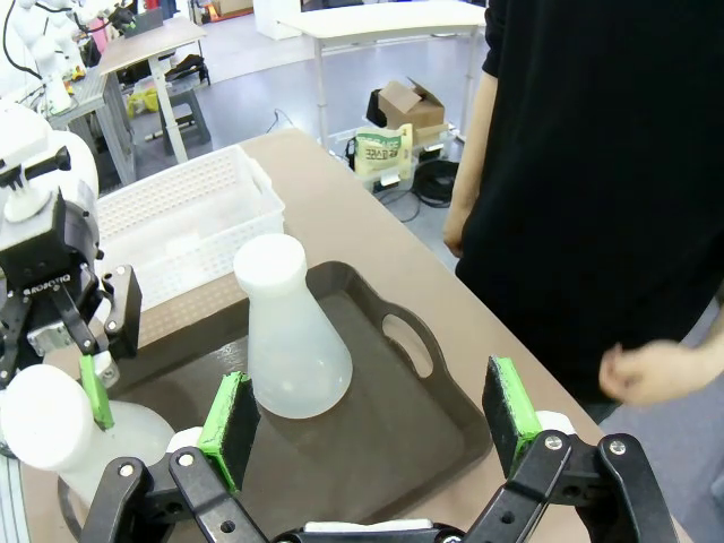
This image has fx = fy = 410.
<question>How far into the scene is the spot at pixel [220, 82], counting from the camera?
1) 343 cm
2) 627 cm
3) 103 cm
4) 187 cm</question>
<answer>1) 343 cm</answer>
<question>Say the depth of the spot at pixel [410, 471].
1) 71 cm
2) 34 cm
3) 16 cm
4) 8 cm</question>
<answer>2) 34 cm</answer>
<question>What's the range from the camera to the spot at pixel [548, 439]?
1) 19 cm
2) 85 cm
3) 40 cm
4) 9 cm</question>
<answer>4) 9 cm</answer>
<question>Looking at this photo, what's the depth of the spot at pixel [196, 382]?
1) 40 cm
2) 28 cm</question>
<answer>1) 40 cm</answer>
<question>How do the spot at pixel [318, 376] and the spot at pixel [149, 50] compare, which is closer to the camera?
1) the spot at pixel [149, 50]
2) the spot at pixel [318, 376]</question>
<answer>2) the spot at pixel [318, 376]</answer>
